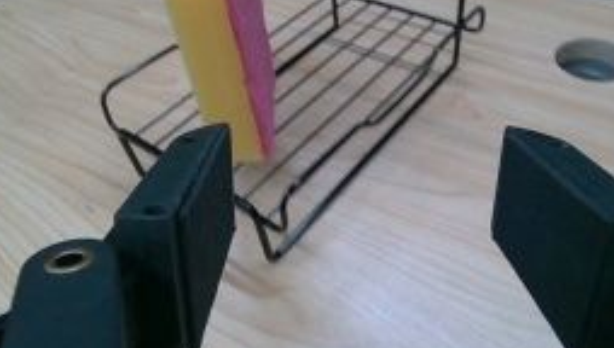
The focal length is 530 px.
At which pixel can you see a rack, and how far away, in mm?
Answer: (344, 117), 344 millimetres
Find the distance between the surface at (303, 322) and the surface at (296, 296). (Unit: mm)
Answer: 14 millimetres
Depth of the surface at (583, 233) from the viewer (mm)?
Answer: 77 millimetres
